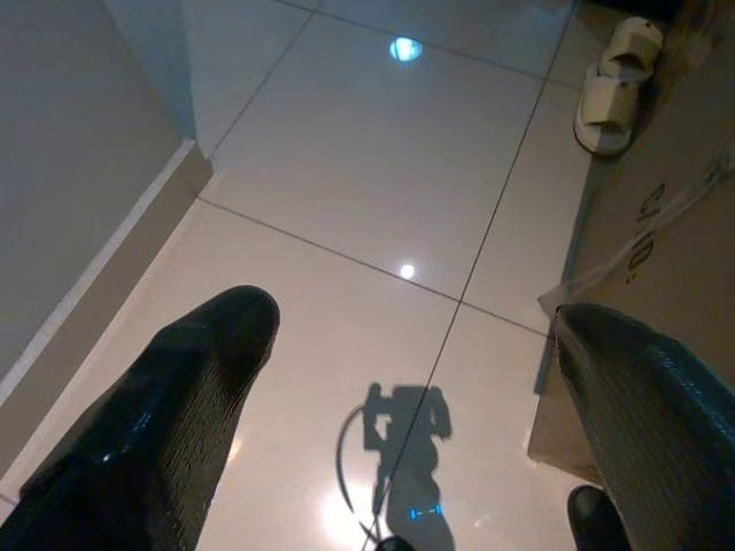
how much further is point (x=338, y=16) than point (x=351, y=512) from the cam
In cm, please. around 35.4 cm
Tell me how far into the scene point (x=701, y=378) sits, measured from the camera. In cm, please. around 6.7 cm
What's the camera depth reading for point (x=640, y=249)? In cm, please. around 49.1 cm
